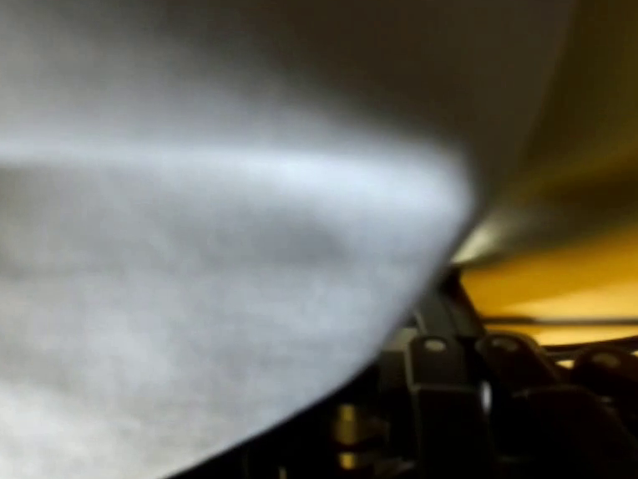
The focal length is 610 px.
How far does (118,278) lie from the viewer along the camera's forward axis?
0.056 metres

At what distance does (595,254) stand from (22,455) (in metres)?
0.126

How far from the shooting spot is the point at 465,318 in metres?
0.144

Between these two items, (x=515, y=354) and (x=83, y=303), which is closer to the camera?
(x=83, y=303)

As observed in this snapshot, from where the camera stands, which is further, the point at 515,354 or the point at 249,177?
the point at 515,354

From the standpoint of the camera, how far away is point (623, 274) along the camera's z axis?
151mm

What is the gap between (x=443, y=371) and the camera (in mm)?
116

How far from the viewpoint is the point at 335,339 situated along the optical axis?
6.9 cm

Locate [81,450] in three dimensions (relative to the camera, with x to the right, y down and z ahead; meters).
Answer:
(-0.026, 0.023, 0.067)

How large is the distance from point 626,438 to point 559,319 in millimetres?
81

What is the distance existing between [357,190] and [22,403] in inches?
1.58

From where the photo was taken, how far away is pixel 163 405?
0.221ft

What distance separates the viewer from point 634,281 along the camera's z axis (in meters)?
0.153

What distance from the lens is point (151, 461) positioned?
0.072 meters

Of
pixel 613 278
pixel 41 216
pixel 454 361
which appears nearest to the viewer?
pixel 41 216

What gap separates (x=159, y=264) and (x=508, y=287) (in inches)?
4.76

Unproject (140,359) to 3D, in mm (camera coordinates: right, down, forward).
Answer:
(-18, 12, 62)
